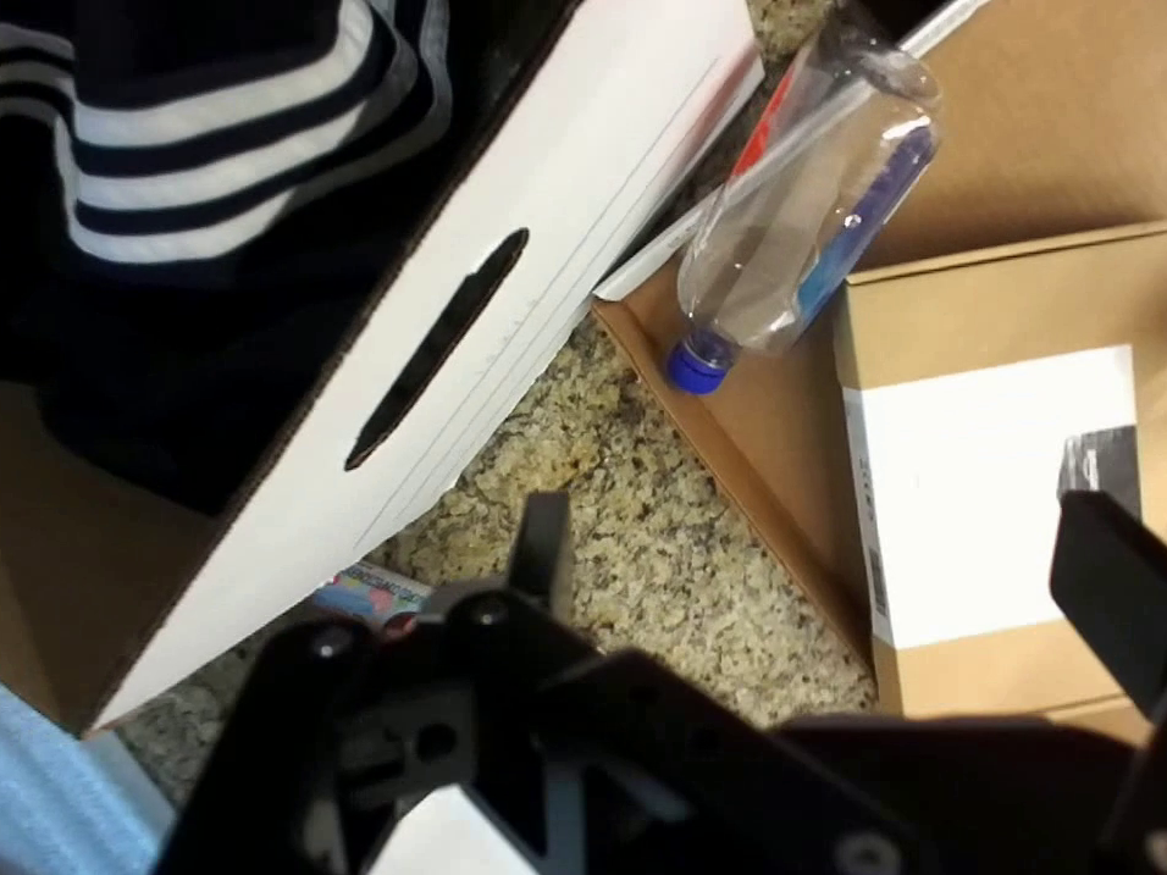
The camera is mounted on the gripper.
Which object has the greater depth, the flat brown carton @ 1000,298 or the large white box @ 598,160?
the flat brown carton
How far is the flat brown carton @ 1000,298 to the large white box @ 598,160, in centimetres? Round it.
about 20 centimetres
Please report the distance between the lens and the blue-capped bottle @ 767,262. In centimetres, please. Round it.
about 39 centimetres
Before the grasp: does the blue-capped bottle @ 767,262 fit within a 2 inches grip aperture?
no
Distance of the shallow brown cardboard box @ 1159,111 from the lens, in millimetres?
about 413 millimetres
